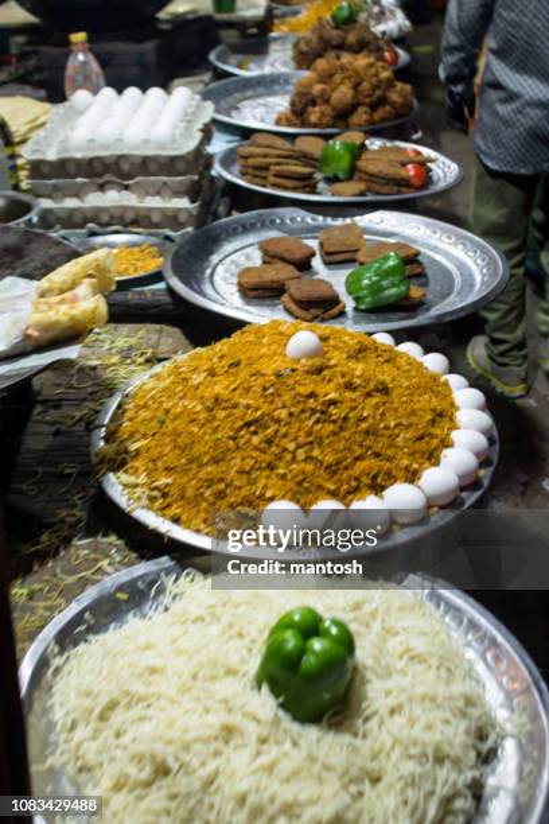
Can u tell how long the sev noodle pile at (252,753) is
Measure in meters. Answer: Roughly 0.37m
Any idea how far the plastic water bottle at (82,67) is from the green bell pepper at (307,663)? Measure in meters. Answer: Roughly 1.81m
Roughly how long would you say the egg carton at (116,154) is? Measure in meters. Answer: Roughly 0.29m
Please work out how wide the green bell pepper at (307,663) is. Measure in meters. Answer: Roughly 0.08m
